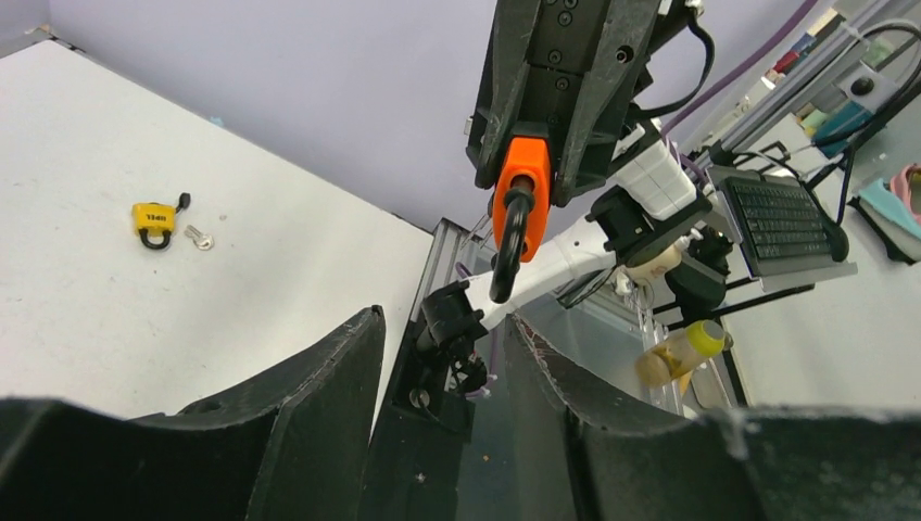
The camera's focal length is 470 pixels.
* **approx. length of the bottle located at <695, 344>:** 7.4 inches
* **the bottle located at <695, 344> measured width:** 2.9 inches
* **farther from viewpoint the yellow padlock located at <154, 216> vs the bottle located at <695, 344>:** The bottle
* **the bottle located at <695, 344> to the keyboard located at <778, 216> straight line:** 10.3 inches
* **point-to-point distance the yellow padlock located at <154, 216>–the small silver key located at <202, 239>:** 2.6 inches
